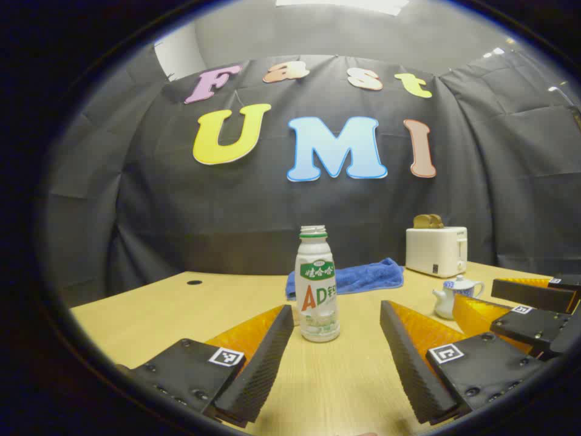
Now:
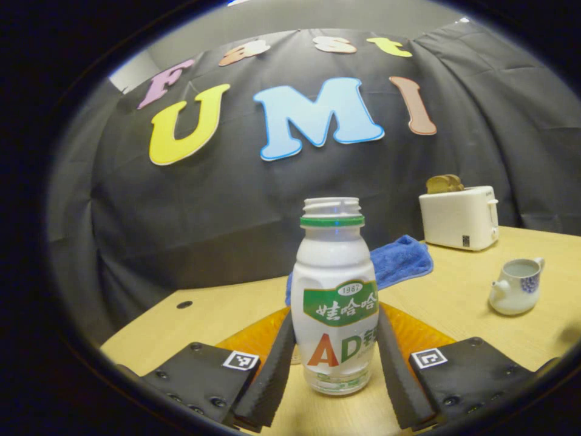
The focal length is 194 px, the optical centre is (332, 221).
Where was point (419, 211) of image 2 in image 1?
[405, 241]
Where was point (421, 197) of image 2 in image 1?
[408, 230]
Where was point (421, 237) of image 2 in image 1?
[403, 263]
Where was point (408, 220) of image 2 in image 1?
[395, 248]
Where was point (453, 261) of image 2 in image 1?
[421, 282]
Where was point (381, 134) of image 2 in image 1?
[384, 174]
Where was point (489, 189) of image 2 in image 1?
[463, 229]
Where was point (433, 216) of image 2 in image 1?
[414, 246]
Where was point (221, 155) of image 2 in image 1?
[256, 167]
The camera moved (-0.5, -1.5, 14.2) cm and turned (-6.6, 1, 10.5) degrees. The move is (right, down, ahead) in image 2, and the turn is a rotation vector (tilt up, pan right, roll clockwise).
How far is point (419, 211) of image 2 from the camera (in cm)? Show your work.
Same point in image 1: (405, 241)
Lens distortion: too large to triangulate
Estimated depth: about 56.3 cm
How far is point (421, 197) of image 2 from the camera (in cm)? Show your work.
Same point in image 1: (408, 230)
Lens distortion: too large to triangulate
Estimated depth: about 54.1 cm
